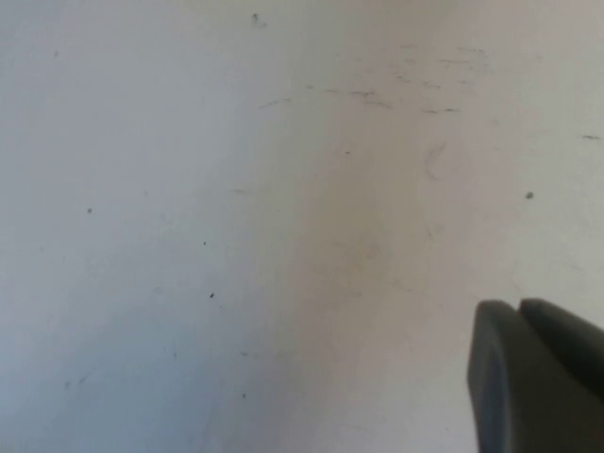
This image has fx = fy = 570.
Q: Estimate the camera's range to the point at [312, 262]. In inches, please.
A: It's roughly 14.0 in from the lens.
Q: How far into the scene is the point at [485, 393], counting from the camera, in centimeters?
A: Close to 10.6 cm.
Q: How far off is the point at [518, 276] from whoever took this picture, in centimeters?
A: Roughly 31.2 cm from the viewpoint.
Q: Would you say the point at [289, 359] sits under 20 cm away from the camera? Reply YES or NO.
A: NO.
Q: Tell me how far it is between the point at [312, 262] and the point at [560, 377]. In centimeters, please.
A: That's roughly 27.3 cm.
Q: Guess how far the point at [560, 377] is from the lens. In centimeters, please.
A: It's 8.3 cm away.
